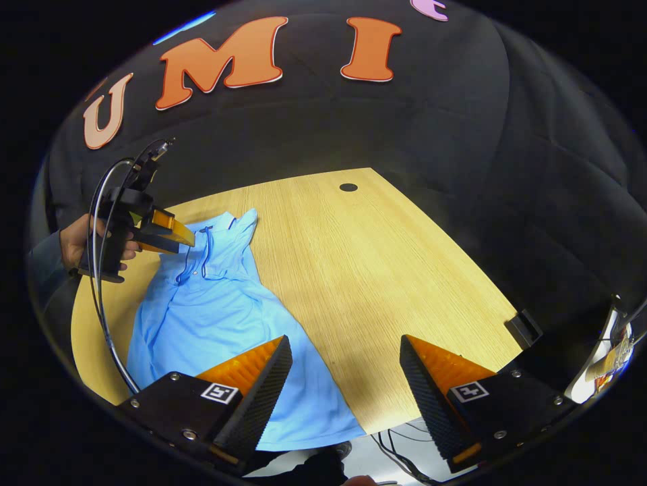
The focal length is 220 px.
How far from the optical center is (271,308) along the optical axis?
0.285 meters

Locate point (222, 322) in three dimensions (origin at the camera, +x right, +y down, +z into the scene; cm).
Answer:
(-15.3, 13.1, 27.6)

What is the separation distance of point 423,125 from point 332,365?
72.2cm

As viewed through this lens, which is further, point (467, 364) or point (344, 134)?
point (344, 134)

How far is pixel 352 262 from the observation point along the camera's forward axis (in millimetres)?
363

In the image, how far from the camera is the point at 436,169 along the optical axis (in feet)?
1.965

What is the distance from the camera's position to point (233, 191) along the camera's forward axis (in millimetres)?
620

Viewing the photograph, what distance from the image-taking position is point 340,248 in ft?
1.289

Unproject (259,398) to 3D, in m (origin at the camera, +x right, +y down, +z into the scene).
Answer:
(-0.032, 0.082, 0.073)

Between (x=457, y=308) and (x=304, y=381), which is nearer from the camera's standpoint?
(x=304, y=381)

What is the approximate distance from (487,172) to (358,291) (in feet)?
1.861

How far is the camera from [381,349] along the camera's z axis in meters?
0.240

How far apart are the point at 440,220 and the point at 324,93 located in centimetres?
61.4

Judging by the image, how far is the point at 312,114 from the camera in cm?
48.1

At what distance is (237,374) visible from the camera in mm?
86

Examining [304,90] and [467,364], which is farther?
[304,90]

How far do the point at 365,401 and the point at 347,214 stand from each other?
410 millimetres
